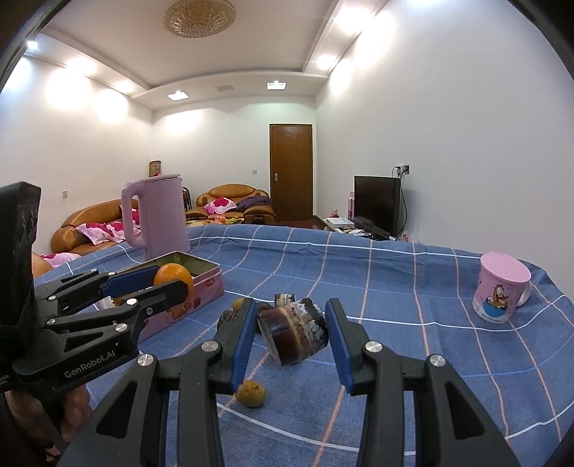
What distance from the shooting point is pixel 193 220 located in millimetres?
3160

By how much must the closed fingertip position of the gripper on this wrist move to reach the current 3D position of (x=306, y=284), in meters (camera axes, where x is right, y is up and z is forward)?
(0.029, -0.029, 0.257)

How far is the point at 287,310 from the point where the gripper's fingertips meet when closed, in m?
0.01

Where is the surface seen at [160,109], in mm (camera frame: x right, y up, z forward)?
(-2869, 3059, 3531)

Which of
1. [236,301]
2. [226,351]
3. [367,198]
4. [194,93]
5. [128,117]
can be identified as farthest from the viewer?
[194,93]

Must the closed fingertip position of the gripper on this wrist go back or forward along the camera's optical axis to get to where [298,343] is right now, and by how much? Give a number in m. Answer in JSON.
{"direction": "back", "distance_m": 0.025}

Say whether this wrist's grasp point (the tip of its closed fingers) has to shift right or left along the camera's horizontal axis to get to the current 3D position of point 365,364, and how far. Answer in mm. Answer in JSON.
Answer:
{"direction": "right", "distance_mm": 27}

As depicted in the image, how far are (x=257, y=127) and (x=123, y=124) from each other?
2.71 metres

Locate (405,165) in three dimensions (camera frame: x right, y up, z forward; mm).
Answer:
(918, 649, 1480)

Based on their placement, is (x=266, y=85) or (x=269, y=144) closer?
(x=266, y=85)

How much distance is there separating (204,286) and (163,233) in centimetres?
27.3

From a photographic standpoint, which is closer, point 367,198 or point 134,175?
point 367,198

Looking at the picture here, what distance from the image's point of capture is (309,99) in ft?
12.96

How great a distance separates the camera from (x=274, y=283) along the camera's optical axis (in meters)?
0.39

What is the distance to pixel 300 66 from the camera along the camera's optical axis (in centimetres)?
276.1

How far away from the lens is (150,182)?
0.44 metres

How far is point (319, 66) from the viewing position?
8.709 ft

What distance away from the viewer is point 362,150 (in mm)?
2228

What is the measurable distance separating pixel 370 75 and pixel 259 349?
8.389ft

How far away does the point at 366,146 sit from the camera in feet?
6.88

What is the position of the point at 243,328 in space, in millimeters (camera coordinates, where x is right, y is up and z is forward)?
(-20, -35, 90)

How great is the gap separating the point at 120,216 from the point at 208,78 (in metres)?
2.71

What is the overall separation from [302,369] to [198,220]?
131.67 inches

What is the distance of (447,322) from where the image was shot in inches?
9.56

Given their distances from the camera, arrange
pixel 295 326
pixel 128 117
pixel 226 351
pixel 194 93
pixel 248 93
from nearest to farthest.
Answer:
pixel 226 351
pixel 295 326
pixel 128 117
pixel 194 93
pixel 248 93

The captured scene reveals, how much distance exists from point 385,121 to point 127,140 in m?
4.13

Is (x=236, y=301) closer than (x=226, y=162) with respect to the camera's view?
Yes
